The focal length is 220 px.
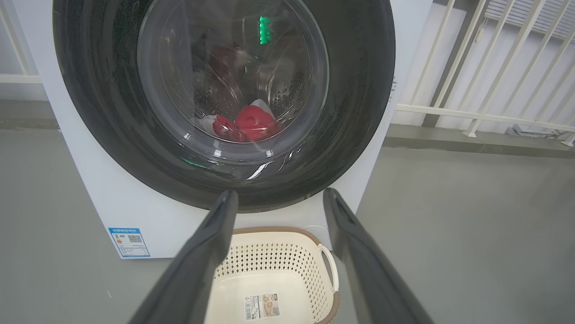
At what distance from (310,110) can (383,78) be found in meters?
0.134

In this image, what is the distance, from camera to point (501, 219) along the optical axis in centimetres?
80.4

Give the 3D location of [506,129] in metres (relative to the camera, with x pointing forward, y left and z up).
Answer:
(1.418, -1.512, 0.193)

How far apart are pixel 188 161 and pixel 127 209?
7.59 inches

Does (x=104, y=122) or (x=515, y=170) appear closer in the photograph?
(x=104, y=122)

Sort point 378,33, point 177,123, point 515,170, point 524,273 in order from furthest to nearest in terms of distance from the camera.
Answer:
point 515,170, point 524,273, point 177,123, point 378,33

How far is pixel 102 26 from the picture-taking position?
26.3 centimetres

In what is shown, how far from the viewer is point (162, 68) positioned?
1.190 feet

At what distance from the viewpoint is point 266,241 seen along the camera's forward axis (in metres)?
0.518

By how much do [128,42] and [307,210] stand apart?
448 mm

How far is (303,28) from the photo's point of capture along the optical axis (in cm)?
33.6

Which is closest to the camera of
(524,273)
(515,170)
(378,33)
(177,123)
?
(378,33)

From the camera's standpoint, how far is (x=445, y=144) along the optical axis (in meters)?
1.297

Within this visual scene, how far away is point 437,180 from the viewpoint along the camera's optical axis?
1009 mm

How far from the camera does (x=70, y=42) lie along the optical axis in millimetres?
254

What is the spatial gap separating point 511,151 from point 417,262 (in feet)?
4.109

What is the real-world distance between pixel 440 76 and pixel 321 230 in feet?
4.388

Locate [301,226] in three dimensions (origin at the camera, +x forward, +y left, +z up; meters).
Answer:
(0.536, -0.039, -0.171)

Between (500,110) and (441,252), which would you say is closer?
(441,252)

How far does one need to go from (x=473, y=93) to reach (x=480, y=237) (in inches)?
39.89

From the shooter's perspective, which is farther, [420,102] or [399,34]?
[420,102]

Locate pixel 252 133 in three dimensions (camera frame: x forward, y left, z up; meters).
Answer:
(0.472, 0.073, 0.050)

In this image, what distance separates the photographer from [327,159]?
391 mm
